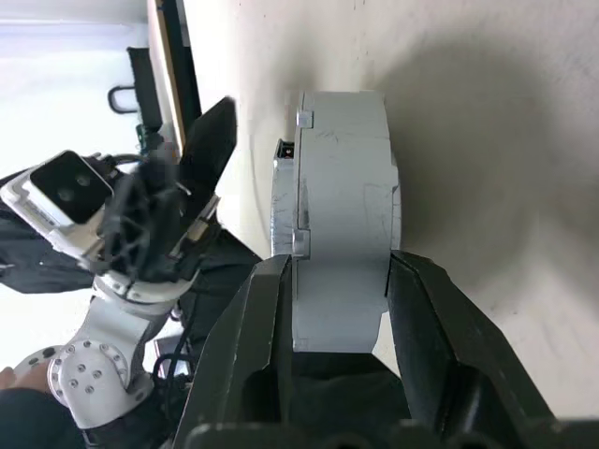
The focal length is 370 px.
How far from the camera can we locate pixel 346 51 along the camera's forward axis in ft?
0.554

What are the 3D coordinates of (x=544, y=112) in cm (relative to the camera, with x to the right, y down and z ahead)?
(6.2, -2.8, 9.1)

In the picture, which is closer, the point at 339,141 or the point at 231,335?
the point at 231,335

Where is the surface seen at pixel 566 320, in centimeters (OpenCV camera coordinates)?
(7.2, 2.5, 9.7)

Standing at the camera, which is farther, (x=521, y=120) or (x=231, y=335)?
(x=521, y=120)

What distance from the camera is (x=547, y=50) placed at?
0.086 m

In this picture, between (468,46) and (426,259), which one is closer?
(426,259)

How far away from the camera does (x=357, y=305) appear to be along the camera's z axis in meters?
0.100

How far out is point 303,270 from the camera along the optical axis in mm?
95

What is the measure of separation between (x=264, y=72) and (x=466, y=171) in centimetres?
20.5

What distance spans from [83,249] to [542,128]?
0.224 metres

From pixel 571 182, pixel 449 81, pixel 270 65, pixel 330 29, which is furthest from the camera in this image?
pixel 270 65

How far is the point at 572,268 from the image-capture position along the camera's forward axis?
93 millimetres

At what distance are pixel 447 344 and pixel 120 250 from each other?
0.658 feet

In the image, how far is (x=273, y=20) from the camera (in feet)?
0.791

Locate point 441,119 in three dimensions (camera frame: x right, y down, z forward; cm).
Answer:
(4.9, -3.6, 12.3)

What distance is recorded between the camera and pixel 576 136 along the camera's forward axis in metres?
0.085

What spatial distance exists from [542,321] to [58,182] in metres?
0.233

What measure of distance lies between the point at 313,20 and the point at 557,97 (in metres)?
0.141

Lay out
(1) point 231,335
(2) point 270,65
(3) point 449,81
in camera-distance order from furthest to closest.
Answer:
1. (2) point 270,65
2. (3) point 449,81
3. (1) point 231,335

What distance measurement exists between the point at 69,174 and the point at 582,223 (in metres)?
0.236

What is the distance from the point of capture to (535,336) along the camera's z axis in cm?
10.7

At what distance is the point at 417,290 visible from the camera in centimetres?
7.5
